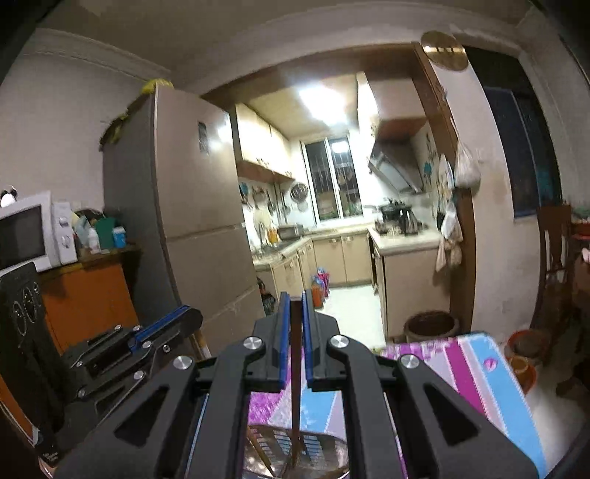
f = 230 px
Q1. Tell me how far it is between the lit kitchen located at (343, 228) and the tall fridge located at (199, 221). (in cm) Round it.
A1. 240 cm

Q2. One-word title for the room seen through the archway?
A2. Kitchen

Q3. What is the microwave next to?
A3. The microwave is next to the tall fridge.

Q4. Which is closest to the camera between pixel (267, 54) and the tall fridge located at (199, 221)?
A4. the tall fridge located at (199, 221)

Q5. The lit kitchen located at (343, 228) or pixel (228, 209), which one's closer?
A5. pixel (228, 209)

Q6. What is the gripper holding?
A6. The gripper is holding a thin, dark brown stick upright between its jaws.

Q7. For the log: distance between pixel (479, 335) and pixel (405, 249) in cm? Round it.
A7. 106 cm

